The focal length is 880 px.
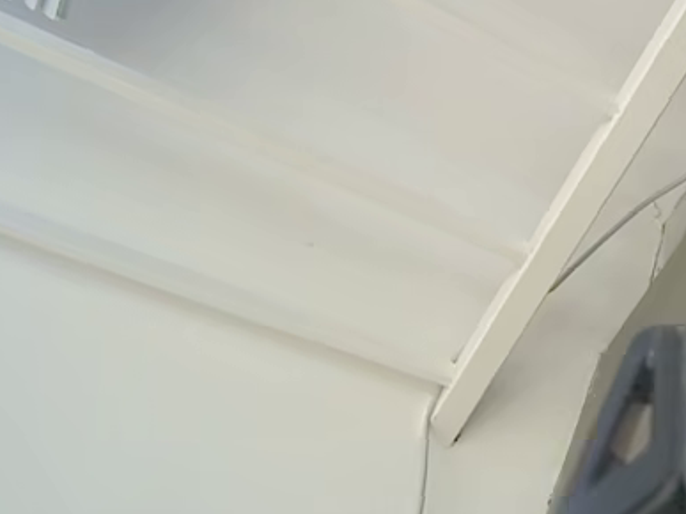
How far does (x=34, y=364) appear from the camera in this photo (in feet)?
3.447

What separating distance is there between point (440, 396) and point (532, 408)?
0.137 m

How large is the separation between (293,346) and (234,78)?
328mm

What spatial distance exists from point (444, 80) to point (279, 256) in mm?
293

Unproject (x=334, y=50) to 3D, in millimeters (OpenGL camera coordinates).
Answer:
(-6, 250, -1113)

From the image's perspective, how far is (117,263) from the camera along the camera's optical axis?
1.041 m

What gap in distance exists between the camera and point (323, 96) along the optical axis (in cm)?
113.3

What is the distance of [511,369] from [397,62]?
16.26 inches

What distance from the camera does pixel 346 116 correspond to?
3.740ft

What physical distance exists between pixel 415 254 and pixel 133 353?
33.0cm

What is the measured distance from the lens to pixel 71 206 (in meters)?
1.078

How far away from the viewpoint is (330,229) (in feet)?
3.657

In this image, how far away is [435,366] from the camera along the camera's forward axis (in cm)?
106.2

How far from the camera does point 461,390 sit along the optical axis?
1053 millimetres

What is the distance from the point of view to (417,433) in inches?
42.99

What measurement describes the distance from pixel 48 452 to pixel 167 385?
0.128 meters

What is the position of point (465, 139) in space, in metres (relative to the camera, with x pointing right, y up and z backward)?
(0.154, 0.153, -1.135)

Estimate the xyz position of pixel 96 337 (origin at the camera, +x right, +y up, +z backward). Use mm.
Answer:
(-249, -87, -1062)
